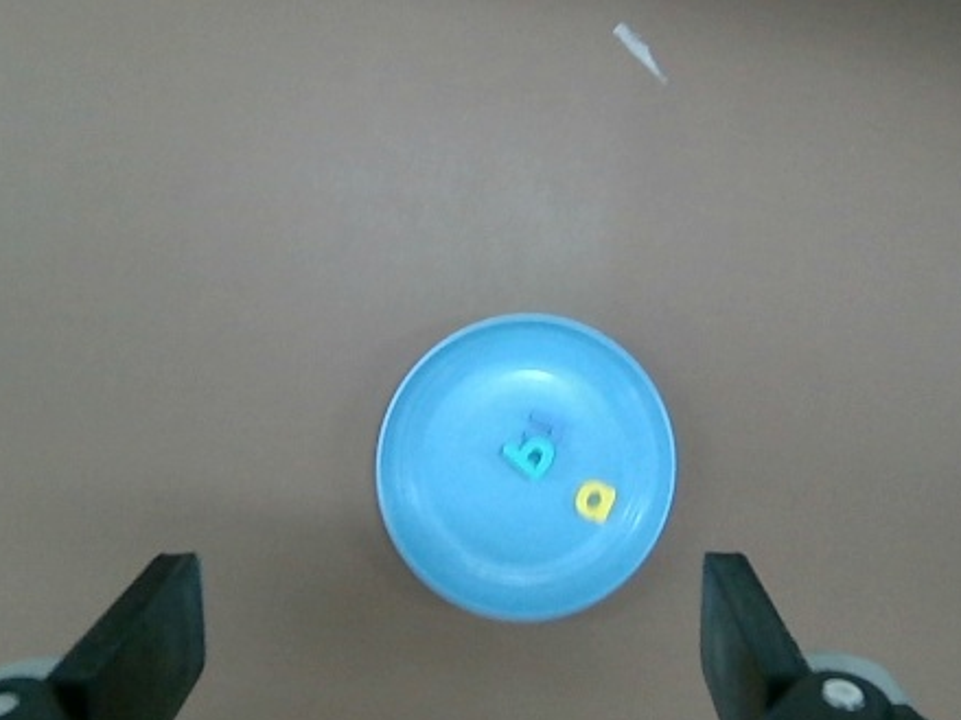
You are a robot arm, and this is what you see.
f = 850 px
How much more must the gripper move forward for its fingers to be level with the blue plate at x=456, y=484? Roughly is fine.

40 centimetres

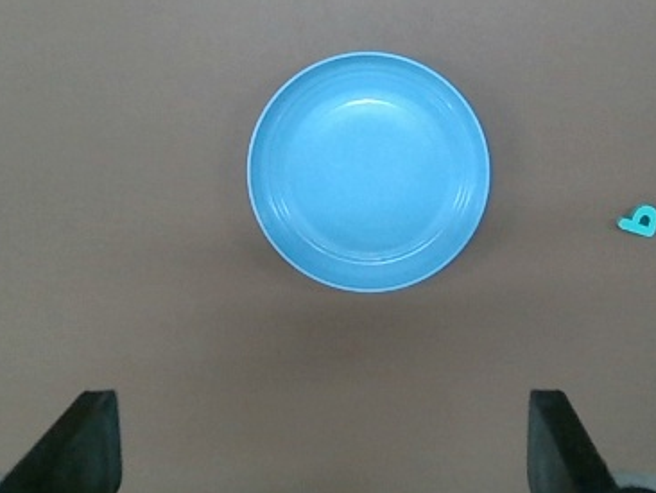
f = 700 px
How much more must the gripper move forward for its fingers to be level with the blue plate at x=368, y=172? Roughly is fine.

42 centimetres

